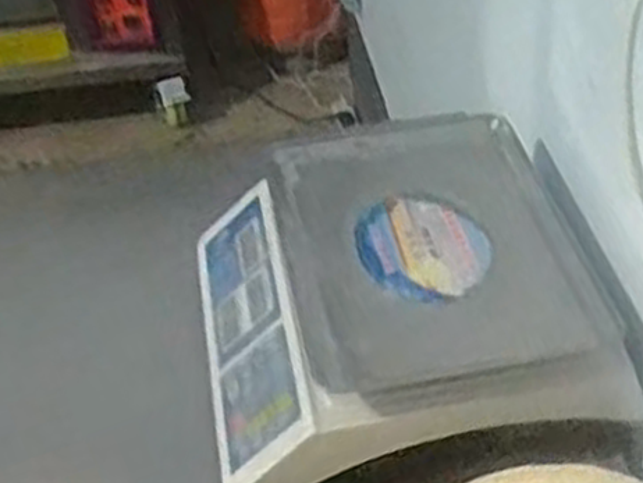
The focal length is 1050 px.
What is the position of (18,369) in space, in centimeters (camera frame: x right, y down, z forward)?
(-34.4, 14.8, 122.7)

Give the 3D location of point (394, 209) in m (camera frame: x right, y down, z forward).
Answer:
(0.065, -0.028, 0.924)

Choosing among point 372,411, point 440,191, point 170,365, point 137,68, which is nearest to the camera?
point 372,411

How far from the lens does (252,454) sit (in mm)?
800

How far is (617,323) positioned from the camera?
2.522 ft

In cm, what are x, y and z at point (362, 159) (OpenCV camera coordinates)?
(4.0, -7.7, 99.4)

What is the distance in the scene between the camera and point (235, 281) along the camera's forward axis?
95.7 centimetres

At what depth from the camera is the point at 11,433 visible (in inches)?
47.56

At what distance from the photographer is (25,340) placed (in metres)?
1.238

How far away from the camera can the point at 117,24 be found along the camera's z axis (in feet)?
8.997

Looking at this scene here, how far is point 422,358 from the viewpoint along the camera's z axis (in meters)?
0.776

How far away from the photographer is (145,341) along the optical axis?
1306 millimetres

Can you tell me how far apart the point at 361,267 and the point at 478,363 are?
0.138 metres

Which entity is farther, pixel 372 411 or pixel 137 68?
pixel 137 68

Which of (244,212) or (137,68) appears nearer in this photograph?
(244,212)

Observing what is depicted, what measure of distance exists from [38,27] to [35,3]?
0.090 m

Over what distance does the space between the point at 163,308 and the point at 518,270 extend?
59.5cm

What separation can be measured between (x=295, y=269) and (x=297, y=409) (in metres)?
0.117

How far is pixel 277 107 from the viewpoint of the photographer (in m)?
2.878

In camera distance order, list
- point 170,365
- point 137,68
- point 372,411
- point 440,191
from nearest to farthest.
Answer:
1. point 372,411
2. point 440,191
3. point 170,365
4. point 137,68

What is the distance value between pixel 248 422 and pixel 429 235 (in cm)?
21.9

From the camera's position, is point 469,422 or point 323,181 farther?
point 323,181

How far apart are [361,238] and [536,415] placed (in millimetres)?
214
